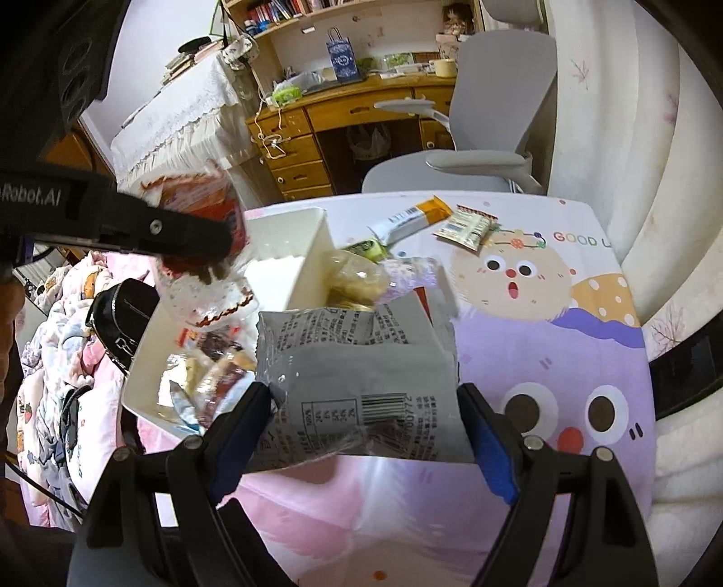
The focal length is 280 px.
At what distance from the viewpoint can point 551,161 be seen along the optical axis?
0.447m

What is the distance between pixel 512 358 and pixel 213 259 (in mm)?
279

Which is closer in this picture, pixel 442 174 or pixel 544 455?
pixel 544 455

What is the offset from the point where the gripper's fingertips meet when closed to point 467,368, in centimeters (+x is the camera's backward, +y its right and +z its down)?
(-13.8, 10.6, 2.3)

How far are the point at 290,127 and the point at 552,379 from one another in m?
1.358

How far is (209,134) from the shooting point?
103.9 centimetres

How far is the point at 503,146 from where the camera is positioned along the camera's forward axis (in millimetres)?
561

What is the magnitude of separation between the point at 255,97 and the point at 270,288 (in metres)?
1.422

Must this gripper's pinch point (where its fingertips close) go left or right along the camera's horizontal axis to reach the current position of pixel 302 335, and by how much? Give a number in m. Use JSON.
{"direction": "left", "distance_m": 0.026}

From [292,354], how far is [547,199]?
49.2cm

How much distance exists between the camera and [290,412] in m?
0.095

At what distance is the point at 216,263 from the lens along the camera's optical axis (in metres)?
0.114

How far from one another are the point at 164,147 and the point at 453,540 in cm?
204.3

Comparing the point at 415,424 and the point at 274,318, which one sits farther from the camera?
the point at 274,318

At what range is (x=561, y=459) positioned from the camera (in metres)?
0.060

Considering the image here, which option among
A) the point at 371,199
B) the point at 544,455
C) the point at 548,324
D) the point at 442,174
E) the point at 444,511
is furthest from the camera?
the point at 442,174

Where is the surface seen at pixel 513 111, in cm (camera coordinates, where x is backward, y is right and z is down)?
(-47.9, 37.3, -49.6)

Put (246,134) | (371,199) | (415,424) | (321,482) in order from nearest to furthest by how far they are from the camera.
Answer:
(415,424) < (321,482) < (371,199) < (246,134)

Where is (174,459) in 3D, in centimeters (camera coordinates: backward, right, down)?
(-5.8, -5.5, 4.3)

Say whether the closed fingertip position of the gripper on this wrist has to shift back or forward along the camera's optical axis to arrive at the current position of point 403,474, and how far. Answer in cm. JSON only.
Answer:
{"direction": "forward", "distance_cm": 9.6}

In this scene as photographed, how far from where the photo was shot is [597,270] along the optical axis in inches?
11.08

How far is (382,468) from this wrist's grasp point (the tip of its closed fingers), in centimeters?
15.4

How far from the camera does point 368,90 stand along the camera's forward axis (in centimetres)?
87.0

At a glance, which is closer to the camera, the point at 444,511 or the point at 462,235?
the point at 444,511

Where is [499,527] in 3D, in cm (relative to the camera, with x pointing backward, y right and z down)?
(-17.1, 12.4, 19.7)

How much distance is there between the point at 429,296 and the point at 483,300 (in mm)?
210

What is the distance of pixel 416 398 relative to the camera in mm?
96
